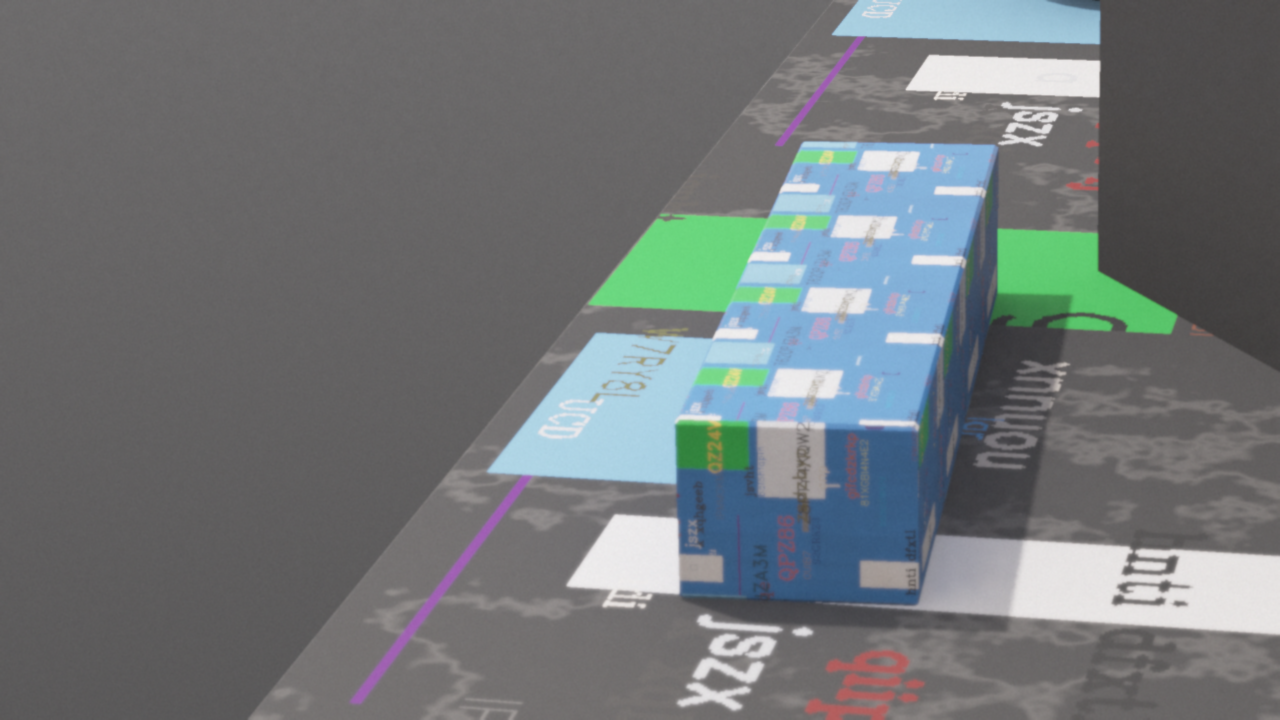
- What's the camera depth reading for the box at (841, 379)? Report lengths in inches.
= 29.6
- Guess how far the surface at (272, 163) is from the lens. Report lengths in inches.
= 157.4
- Tell me the distance from the viewpoint to the surface at (278, 338). Report lengths in inches.
= 136.5
